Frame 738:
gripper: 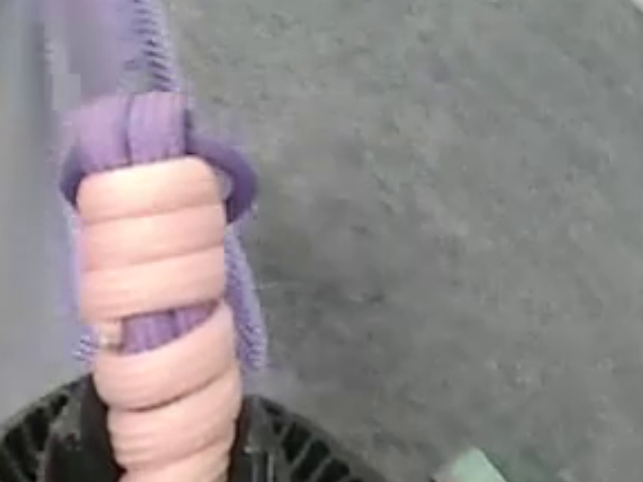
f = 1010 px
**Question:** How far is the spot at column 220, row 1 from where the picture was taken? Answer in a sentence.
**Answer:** The spot at column 220, row 1 has a depth from the camera of 17.3 inches.

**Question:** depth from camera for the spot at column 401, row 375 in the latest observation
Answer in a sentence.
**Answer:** From the lens, the spot at column 401, row 375 in the latest observation is about 15.7 inches away.

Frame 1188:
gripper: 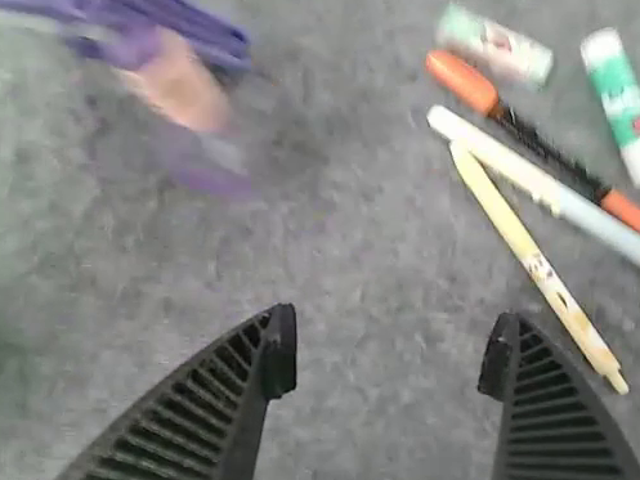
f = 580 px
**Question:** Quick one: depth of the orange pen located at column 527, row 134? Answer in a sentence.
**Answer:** Relative to the camera, the orange pen located at column 527, row 134 sits at a depth of 11.6 inches.

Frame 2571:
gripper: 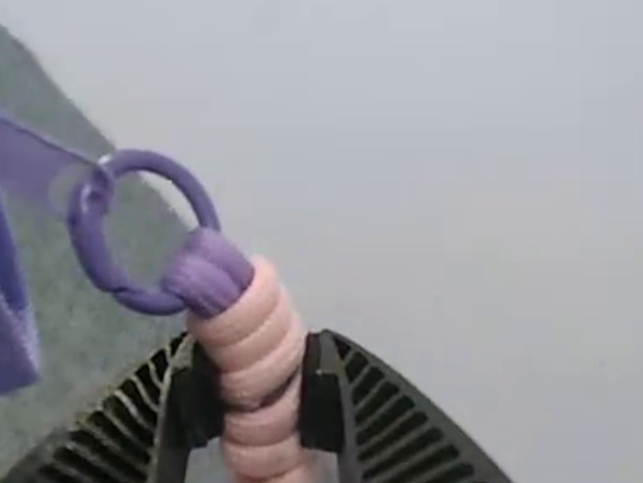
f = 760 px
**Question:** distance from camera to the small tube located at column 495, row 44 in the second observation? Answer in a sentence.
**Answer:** The estimated depth of the small tube located at column 495, row 44 in the second observation from the camera is 11.8 inches.

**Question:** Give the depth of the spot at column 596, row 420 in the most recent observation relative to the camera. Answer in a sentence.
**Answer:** The camera sees the spot at column 596, row 420 in the most recent observation at a depth of 18.7 inches.

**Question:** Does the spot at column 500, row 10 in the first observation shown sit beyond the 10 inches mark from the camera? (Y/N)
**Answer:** Y.

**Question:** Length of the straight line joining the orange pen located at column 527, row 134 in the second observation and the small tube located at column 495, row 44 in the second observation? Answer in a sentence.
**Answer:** The estimated distance from the small tube located at column 495, row 44 in the second observation to the orange pen located at column 527, row 134 in the second observation is 2.0 inches.

